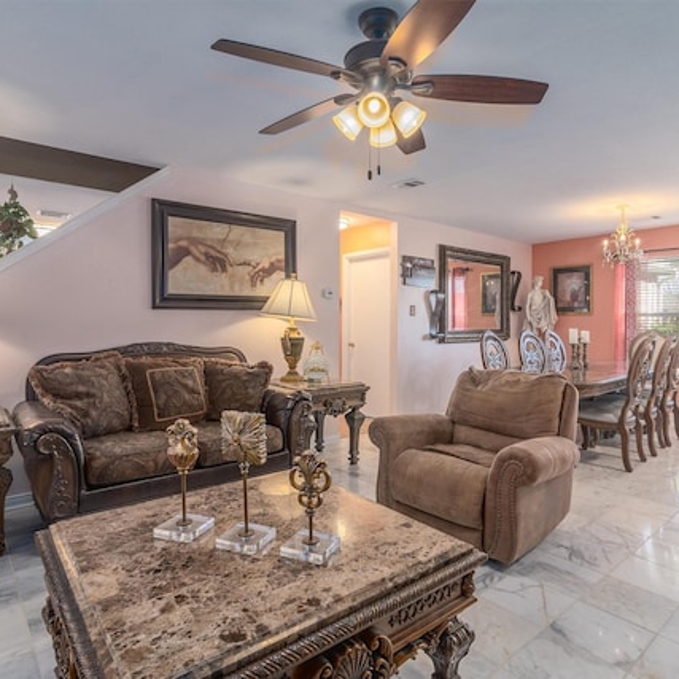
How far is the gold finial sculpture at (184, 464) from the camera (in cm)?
142.5
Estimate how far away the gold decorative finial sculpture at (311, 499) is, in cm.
127.6
